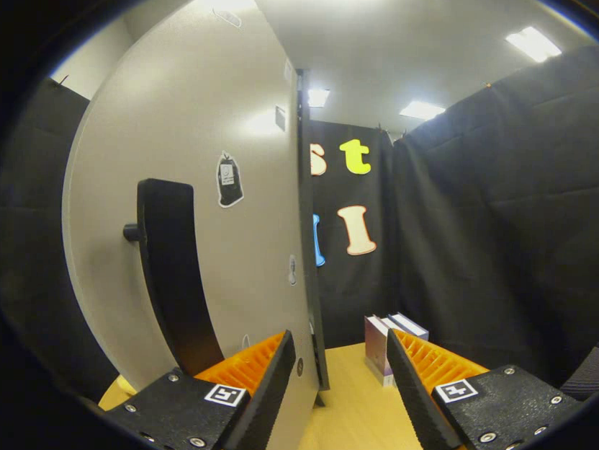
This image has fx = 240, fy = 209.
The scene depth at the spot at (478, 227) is 83.0 centimeters.
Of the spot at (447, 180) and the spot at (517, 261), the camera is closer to the spot at (517, 261).
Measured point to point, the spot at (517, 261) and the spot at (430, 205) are 60.1 centimeters apart.
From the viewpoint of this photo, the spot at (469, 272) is 84.6 centimeters away.
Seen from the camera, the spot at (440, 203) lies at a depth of 106.8 centimeters.
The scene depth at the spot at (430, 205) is 112.9 centimeters.
